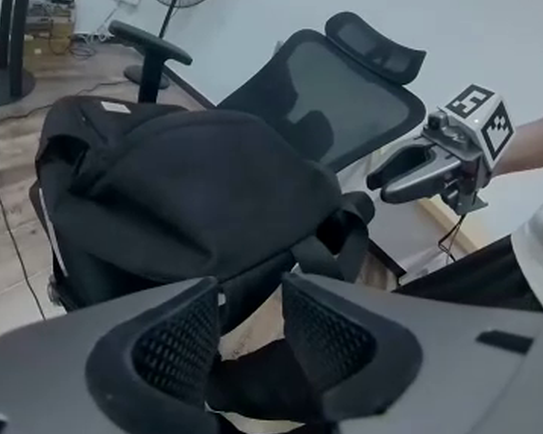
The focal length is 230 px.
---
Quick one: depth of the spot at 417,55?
Close to 49.2 cm.
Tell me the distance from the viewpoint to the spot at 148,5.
That's 142.3 cm.
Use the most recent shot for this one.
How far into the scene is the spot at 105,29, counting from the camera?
Roughly 141.1 cm from the viewpoint.
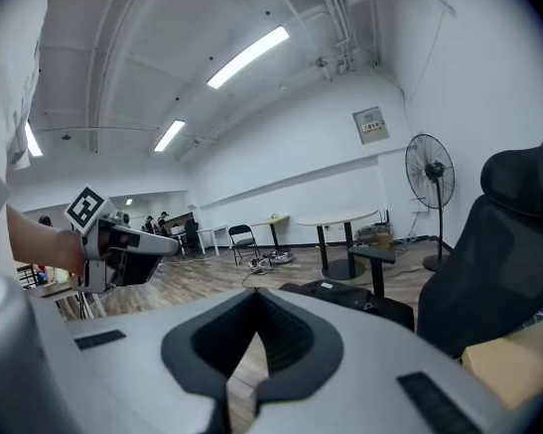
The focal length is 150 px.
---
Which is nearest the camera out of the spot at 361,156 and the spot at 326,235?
The spot at 361,156, I think.
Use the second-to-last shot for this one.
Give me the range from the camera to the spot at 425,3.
The depth is 85.4 cm.
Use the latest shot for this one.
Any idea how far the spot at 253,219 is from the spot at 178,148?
~310.9 cm
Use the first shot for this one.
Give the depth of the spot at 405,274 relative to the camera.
I'd estimate 163.6 cm.
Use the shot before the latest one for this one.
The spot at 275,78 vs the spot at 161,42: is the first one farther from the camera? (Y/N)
Y.
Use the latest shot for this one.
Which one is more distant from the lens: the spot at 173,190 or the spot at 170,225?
the spot at 170,225
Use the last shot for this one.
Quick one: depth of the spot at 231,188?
The depth is 371.5 cm.
